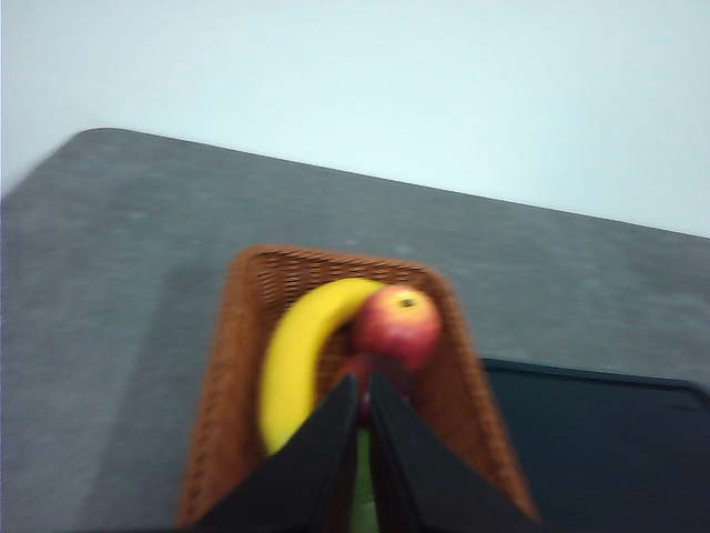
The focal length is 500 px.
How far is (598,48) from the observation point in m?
0.660

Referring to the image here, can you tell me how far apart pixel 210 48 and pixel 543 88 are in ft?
1.450

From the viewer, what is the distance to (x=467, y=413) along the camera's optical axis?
35.3 cm

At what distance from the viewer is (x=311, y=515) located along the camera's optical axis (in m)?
0.071

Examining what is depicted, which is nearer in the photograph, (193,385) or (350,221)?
(193,385)

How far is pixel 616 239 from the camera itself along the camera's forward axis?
778 mm

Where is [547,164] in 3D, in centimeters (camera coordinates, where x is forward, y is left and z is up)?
(76.7, -27.9, 15.5)

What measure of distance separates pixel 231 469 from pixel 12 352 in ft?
0.638

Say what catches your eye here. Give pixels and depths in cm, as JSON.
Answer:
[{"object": "basket", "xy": [226, 365], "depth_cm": 32.5}, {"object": "banana", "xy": [294, 361], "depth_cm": 35.3}]

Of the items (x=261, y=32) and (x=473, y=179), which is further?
(x=473, y=179)

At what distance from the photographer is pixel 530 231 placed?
2.403 feet

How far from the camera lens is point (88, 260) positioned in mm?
463

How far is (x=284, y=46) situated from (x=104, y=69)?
229 millimetres

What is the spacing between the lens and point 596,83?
69.1cm

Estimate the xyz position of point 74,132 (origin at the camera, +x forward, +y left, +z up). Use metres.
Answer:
(0.684, 0.390, 0.182)

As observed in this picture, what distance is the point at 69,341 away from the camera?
1.259ft

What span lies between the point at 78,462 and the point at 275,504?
0.999ft
